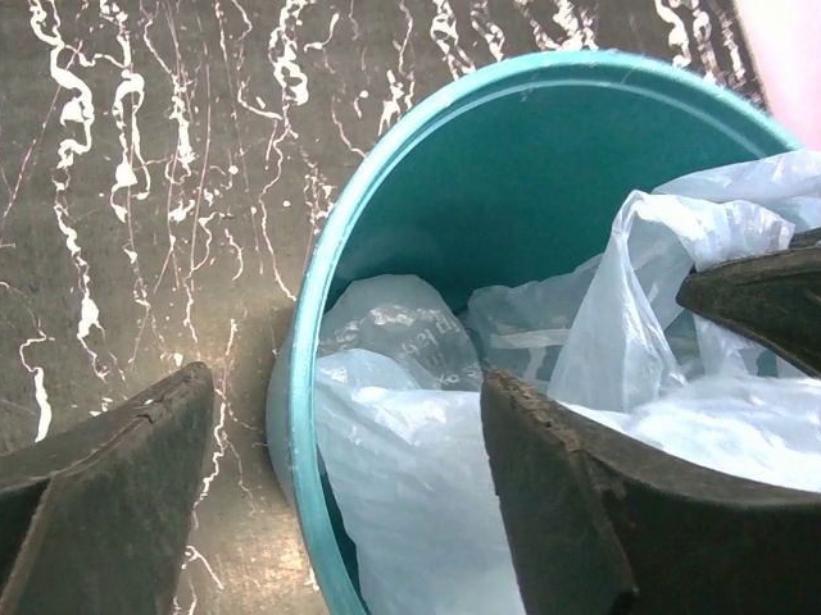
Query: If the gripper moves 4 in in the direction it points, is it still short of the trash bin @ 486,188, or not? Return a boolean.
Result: True
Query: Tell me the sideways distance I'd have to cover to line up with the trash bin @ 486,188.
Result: It comes to 6.5 cm right.
